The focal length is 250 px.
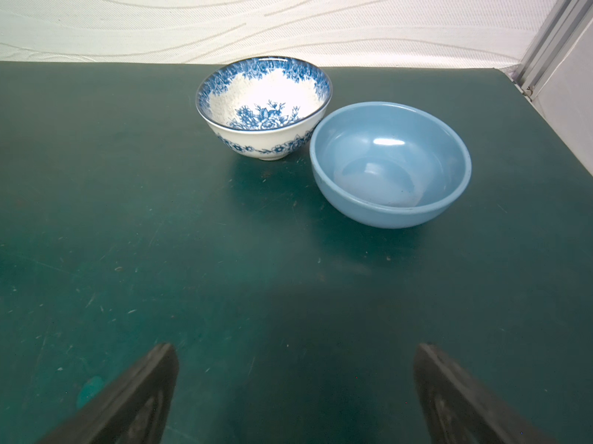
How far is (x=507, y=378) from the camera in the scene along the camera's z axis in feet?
0.51

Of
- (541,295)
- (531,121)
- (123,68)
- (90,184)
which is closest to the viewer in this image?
(541,295)

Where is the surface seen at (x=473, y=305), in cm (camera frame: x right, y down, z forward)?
(12.3, 5.4, 17.9)

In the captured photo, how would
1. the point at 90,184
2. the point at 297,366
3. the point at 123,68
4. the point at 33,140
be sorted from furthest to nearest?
the point at 123,68 > the point at 33,140 > the point at 90,184 > the point at 297,366

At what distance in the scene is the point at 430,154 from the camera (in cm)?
22.6

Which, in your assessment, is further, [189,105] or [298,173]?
[189,105]

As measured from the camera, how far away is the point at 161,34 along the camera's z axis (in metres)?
0.37

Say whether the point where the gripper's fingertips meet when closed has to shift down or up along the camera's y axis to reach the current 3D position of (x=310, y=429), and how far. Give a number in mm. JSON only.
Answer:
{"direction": "down", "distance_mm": 56}

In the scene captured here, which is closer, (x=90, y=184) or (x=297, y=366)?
(x=297, y=366)

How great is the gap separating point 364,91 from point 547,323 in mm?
298

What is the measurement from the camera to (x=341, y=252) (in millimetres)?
201

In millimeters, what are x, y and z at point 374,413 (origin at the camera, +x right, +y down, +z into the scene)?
(43, 100, 143)

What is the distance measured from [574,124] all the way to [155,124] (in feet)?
1.70

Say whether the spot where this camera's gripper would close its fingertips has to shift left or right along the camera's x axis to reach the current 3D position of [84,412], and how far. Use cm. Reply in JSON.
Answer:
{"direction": "left", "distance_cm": 4.3}

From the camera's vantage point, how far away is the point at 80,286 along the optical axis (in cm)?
18.0

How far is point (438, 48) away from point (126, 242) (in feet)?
1.45

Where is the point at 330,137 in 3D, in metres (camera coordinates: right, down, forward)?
(0.030, -0.071, 0.224)

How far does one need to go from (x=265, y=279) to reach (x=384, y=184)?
0.13 meters

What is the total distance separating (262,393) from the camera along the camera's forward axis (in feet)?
0.48

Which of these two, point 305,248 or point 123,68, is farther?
point 123,68

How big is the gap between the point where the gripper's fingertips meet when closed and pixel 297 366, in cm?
6.8

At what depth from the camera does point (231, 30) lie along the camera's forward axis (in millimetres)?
359

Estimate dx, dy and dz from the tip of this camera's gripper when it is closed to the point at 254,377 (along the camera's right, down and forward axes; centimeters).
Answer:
(-2.4, 3.8, 5.5)

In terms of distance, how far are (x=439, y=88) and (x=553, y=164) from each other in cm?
16.2

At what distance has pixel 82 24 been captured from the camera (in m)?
0.37

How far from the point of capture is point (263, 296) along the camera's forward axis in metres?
0.18

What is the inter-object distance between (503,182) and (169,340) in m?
0.32
